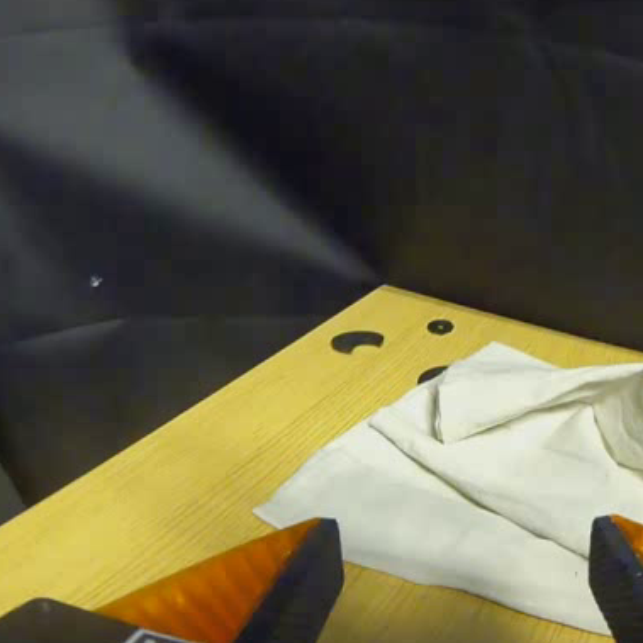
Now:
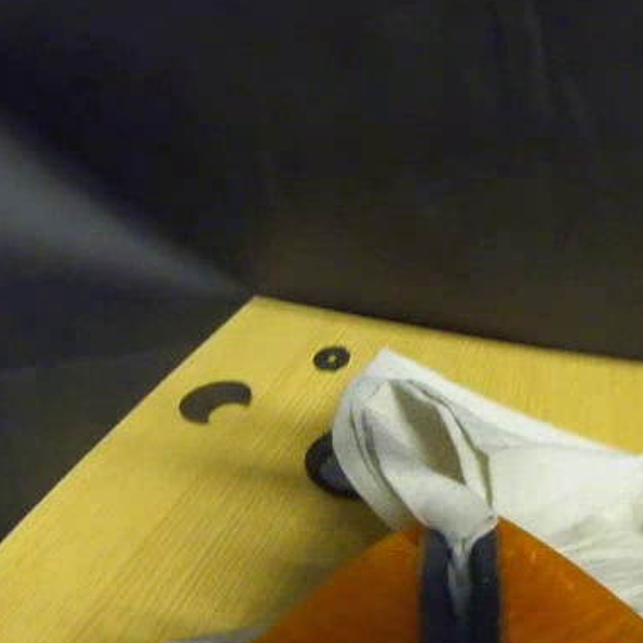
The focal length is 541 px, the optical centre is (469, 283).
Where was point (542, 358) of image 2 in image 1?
[588, 345]
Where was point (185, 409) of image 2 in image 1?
[330, 346]
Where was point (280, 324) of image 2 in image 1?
[402, 304]
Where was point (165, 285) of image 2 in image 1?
[321, 267]
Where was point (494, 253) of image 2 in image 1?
[560, 260]
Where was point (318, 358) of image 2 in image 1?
[430, 326]
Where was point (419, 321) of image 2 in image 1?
[503, 312]
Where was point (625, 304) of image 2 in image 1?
out of view
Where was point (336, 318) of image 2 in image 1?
[443, 304]
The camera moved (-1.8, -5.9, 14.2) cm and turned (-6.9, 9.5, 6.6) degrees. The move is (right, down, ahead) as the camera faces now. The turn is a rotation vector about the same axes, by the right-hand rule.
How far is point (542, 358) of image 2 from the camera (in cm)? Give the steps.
Match in image 1: (588, 345)
Lens distortion: too large to triangulate
Depth ≈ 34.5 cm
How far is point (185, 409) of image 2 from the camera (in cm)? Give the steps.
Match in image 1: (330, 346)
Lens distortion: too large to triangulate
Depth ≈ 27.6 cm
